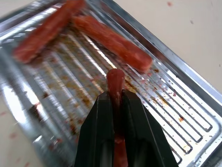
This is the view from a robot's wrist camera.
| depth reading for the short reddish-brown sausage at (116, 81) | 0.090 m |
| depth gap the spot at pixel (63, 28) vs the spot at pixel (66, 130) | 0.032 m |
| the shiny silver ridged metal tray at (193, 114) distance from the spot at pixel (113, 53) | 0.098 m |
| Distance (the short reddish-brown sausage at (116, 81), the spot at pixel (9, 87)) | 0.107 m |
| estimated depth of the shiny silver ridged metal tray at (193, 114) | 0.125 m |
